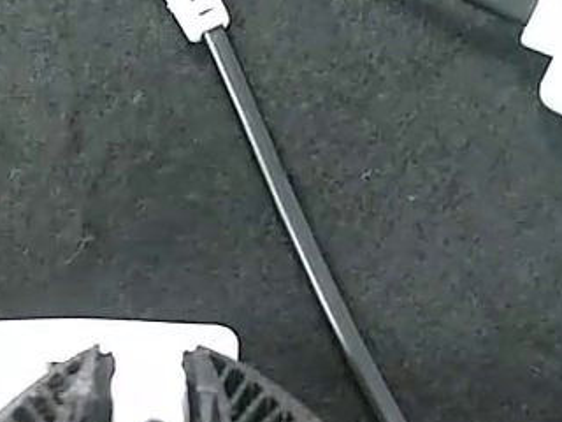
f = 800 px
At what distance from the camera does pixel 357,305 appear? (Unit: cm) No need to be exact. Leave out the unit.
16
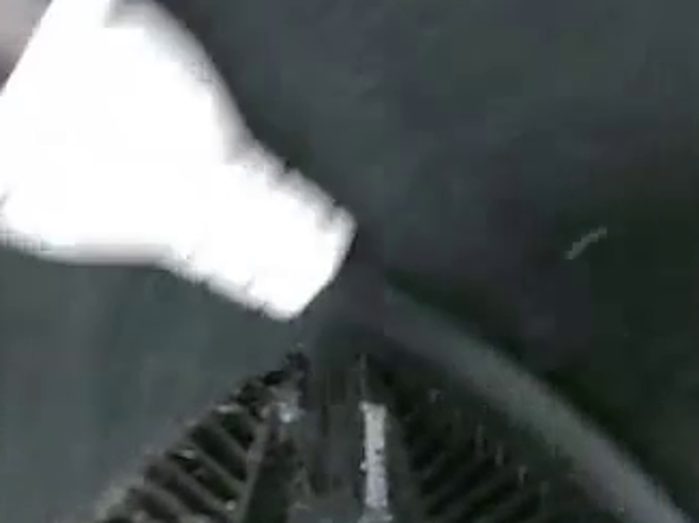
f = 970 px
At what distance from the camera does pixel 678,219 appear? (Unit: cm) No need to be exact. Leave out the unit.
11
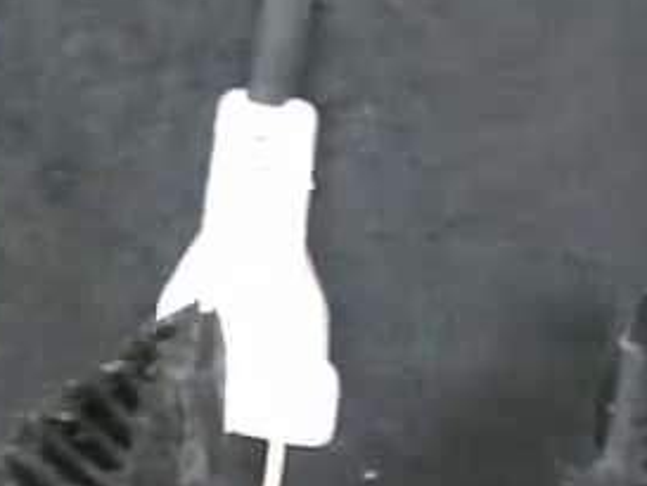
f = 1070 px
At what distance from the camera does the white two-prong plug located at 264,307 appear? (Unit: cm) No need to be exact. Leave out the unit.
12
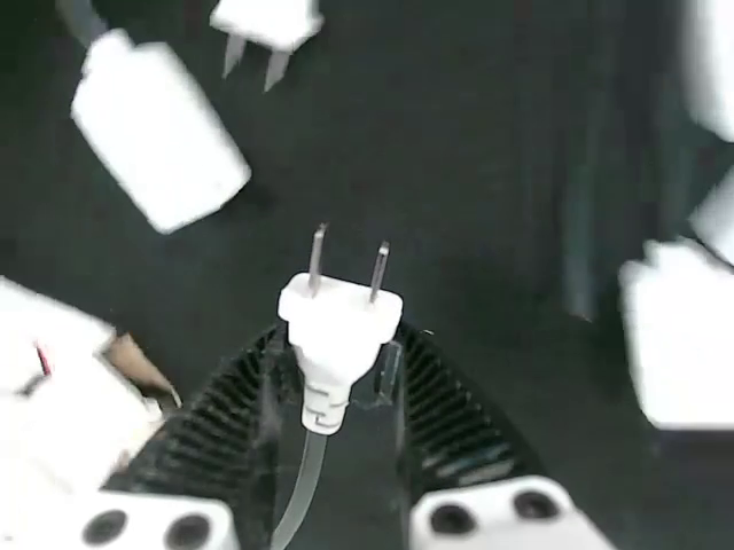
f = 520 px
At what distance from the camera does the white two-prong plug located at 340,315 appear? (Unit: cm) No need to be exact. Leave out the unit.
12
